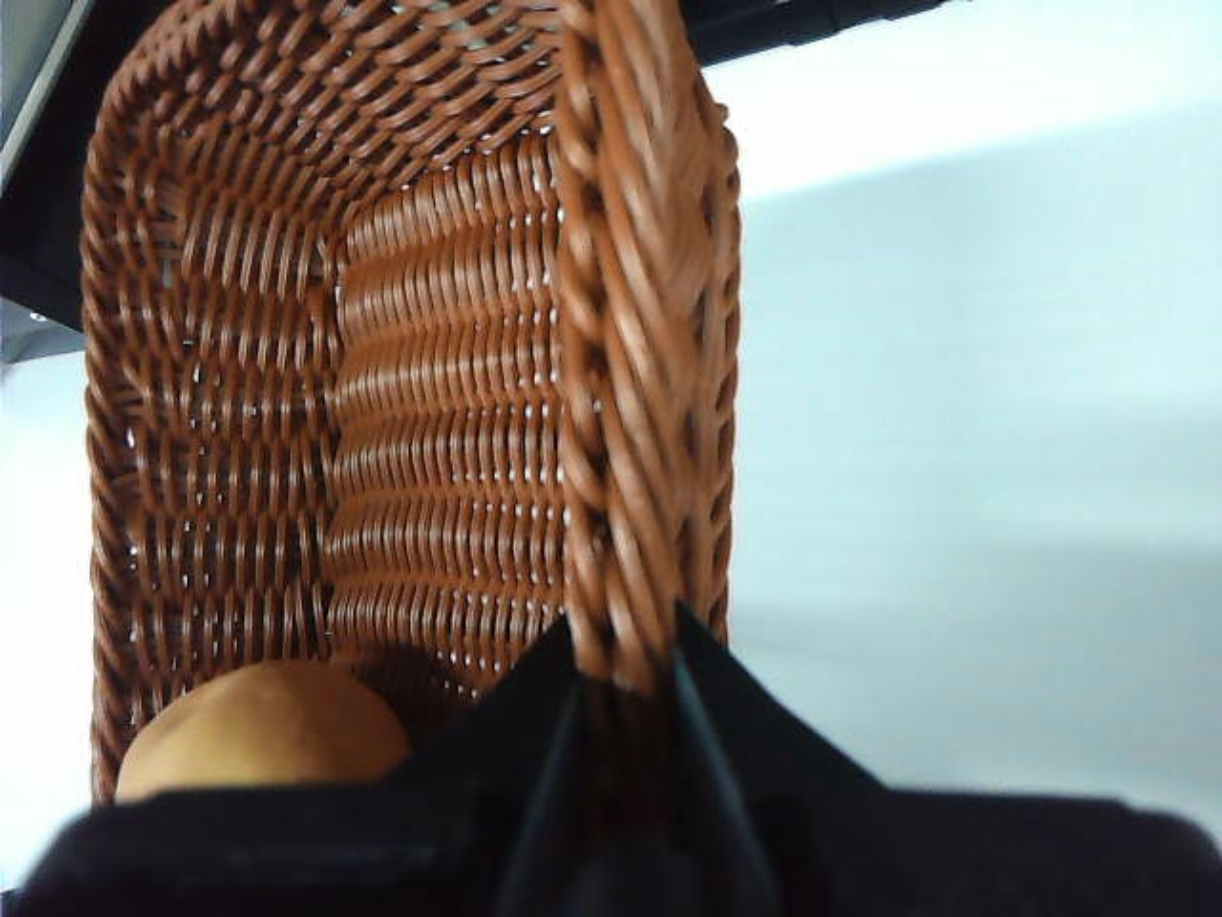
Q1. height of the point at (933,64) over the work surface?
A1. 0.0 cm

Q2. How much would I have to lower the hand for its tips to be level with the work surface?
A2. 18.8 cm

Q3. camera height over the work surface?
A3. 30.1 cm

